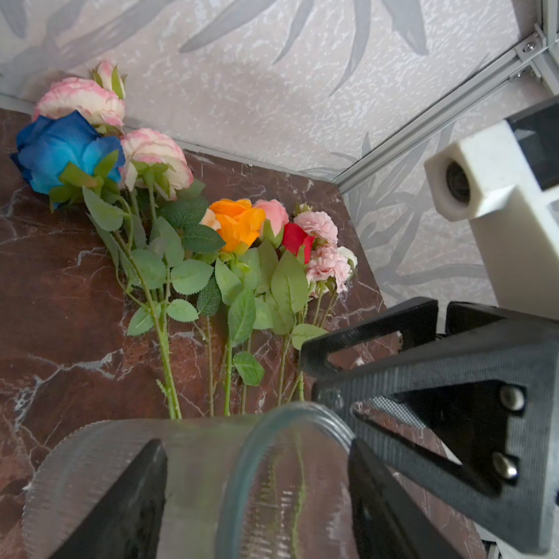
[request] Looking through the wrist camera, on which side of the gripper would you find the blue rose at <64, 140>: left or right?
A) left B) right
[reply] A)
[request] In a vertically flipped version of this photo, is the blue rose at <64, 140> on the right or left?
A) right B) left
[reply] B)
[request] To get the pink flower at <77, 94> farther from the gripper, should someone slide it right or left in the camera image?
A) left B) right
[reply] A)
[request] Which way should the pink flower at <77, 94> be pushed to move it toward the nearest side edge of the photo, right or left?
A) left B) right
[reply] A)
